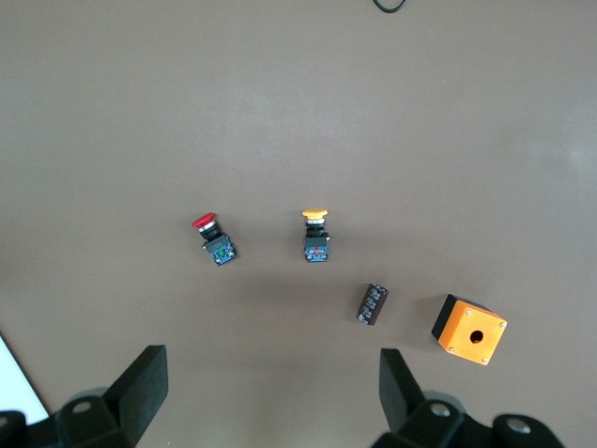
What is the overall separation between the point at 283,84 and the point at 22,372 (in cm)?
63.9

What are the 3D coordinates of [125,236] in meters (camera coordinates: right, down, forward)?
(-0.276, 0.020, 0.579)

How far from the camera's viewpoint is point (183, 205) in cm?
57.4

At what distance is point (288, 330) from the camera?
610mm

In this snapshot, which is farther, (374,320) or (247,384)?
(247,384)

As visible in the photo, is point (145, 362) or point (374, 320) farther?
point (374, 320)

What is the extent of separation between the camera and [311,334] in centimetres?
61.2

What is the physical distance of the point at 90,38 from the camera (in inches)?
21.01

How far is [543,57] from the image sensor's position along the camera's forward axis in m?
0.553

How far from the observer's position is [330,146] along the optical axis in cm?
56.6

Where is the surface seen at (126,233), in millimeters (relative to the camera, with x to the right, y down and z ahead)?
(-275, 15, 579)

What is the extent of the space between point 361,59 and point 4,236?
0.625 metres

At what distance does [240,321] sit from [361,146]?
1.138 feet

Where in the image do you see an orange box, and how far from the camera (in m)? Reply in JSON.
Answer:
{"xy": [469, 331], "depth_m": 0.551}

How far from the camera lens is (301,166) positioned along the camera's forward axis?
0.569 meters

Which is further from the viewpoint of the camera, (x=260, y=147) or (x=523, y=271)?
(x=523, y=271)

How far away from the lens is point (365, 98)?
556mm

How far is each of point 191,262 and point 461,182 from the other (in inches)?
17.86
